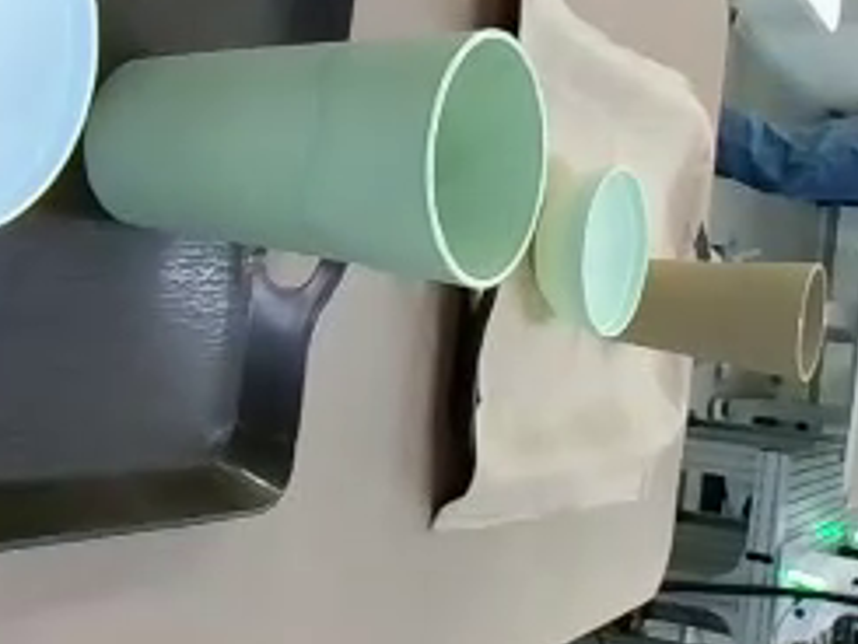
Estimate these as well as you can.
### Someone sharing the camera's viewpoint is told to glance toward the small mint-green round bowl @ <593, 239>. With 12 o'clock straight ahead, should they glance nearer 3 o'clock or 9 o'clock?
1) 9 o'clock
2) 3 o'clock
2

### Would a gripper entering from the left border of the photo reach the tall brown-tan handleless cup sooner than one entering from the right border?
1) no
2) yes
1

